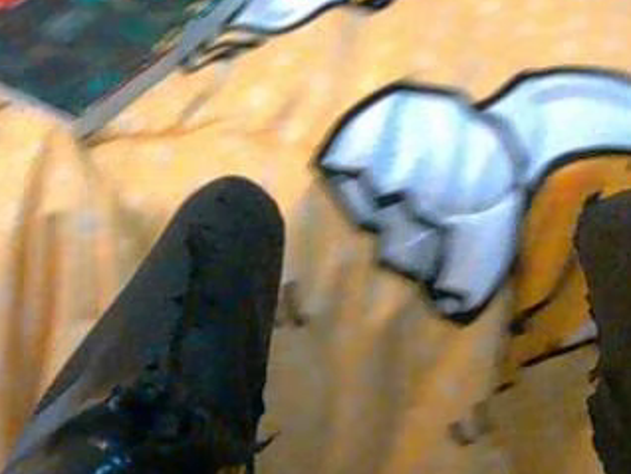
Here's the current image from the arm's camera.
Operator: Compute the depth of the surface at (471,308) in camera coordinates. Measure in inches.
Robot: Its depth is about 15.6 inches.
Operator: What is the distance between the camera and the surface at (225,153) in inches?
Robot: Roughly 14.5 inches.
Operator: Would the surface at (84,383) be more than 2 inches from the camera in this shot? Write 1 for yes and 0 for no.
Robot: 1
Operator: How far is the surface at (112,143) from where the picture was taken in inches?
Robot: About 14.2 inches.
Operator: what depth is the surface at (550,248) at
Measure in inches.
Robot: Approximately 15.6 inches.
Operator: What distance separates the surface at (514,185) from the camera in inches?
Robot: 15.3 inches from the camera.
